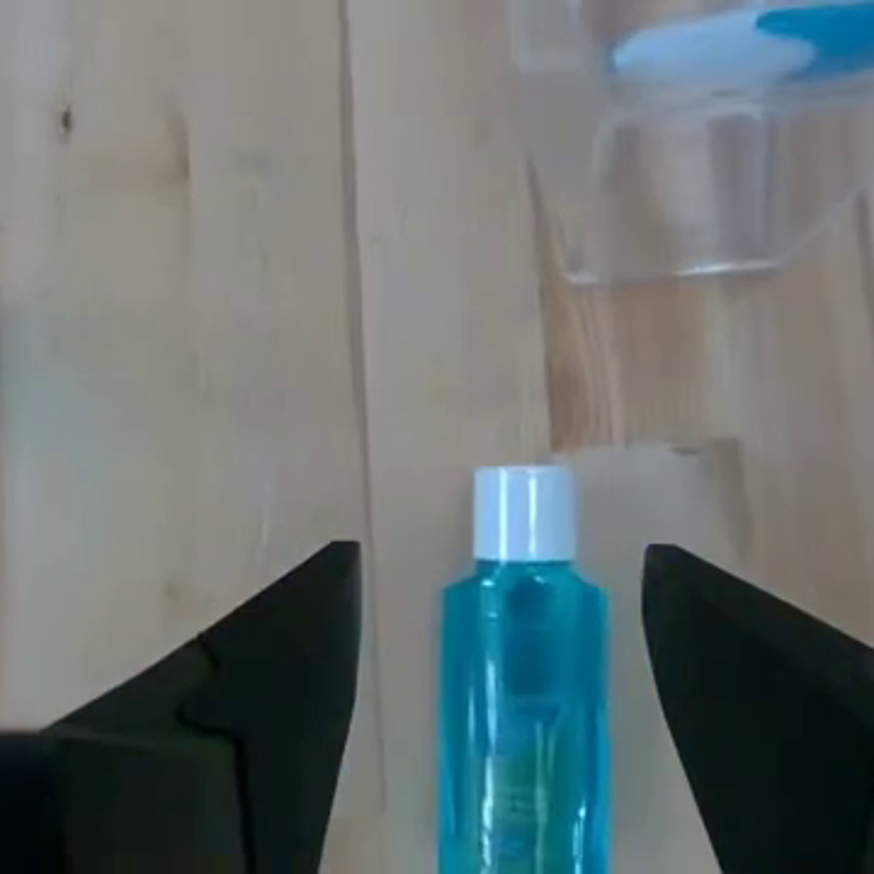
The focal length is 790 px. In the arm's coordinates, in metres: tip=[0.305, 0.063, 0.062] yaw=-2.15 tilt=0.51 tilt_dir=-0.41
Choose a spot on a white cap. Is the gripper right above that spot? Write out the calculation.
White cap: at (525, 515)
Going straight down, the gripper lands at: (503, 567)
Offset right in the image ~ 0.005 m
Offset up in the image ~ 0.010 m
Image right, in the arm's axes = (cos(yaw), sin(yaw)) = (cos(-2.15), sin(-2.15)) = (-0.547, -0.837)
Image up, in the arm's axes = (-sin(yaw), cos(yaw)) = (0.837, -0.547)
Move = offset right * image right + offset up * image up = 0.005 * (-0.547, -0.837) + 0.010 * (0.837, -0.547) = (0.006, -0.010) m
Target = tip + move = (0.305, 0.063) + (0.006, -0.010) = (0.311, 0.053) m
Distance to move = sqrt(0.006**2 + (-0.010)**2) = 0.012 m
Lined up (within 0.02 m)? 0.012 < 0.02, so yes
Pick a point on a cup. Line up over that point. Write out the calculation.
Cup: at (695, 207)
Going straight down, the gripper lands at: (503, 567)
Offset right in the image ~ 0.047 m
Offset up in the image ~ 0.084 m
Image right, in the arm's axes = (cos(yaw), sin(yaw)) = (cos(-2.15), sin(-2.15)) = (-0.547, -0.837)
Image up, in the arm's axes = (-sin(yaw), cos(yaw)) = (0.837, -0.547)
Move = offset right * image right + offset up * image up = 0.047 * (-0.547, -0.837) + 0.084 * (0.837, -0.547) = (0.045, -0.085) m
Target = tip + move = (0.305, 0.063) + (0.045, -0.085) = (0.350, -0.022) m
Distance to move = sqrt(0.045**2 + (-0.085)**2) = 0.096 m
Lined up already (within 0.02 m)? 0.096 >= 0.02, so no
